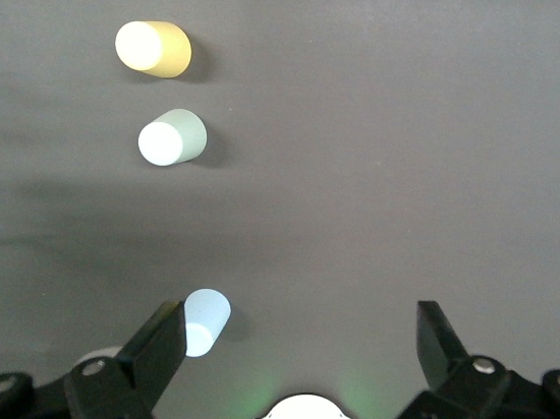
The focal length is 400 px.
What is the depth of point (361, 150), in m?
0.593
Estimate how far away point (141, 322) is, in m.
0.659
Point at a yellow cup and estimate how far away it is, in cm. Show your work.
Location: (155, 48)
Opposite edges: (153, 21), (153, 74)
Span in pixels = 74 - 21 = 53 px
Actual span ≈ 6.4 cm
Depth = focal length * actual span / span in pixels = 400 * 6.4 / 53 = 48.3 cm
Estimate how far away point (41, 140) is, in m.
0.580
